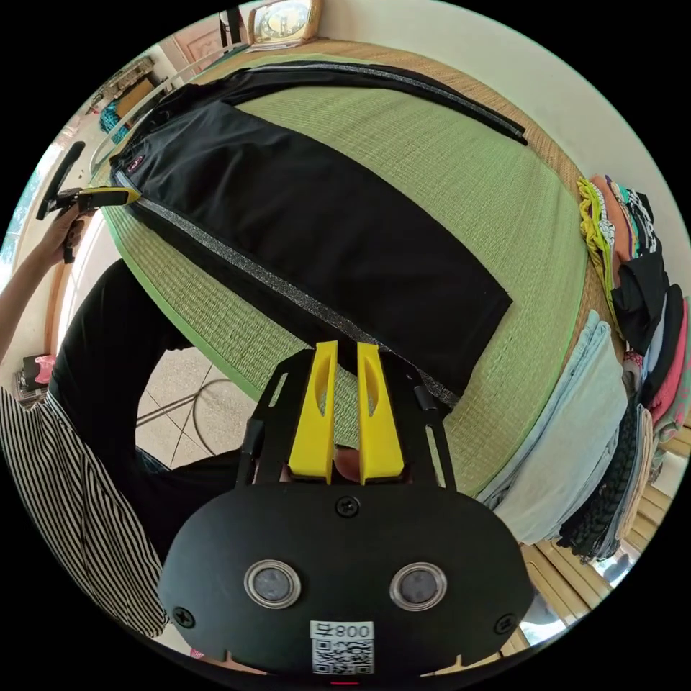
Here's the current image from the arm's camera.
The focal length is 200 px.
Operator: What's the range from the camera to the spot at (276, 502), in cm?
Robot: Roughly 4.4 centimeters.
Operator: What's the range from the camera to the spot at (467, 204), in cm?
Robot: Roughly 15.9 centimeters.
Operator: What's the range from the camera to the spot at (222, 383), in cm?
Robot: Roughly 67.5 centimeters.
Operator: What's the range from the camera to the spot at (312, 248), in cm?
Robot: Roughly 15.3 centimeters.
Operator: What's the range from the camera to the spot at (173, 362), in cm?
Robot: Roughly 65.5 centimeters.
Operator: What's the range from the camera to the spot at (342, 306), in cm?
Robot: Roughly 15.6 centimeters.
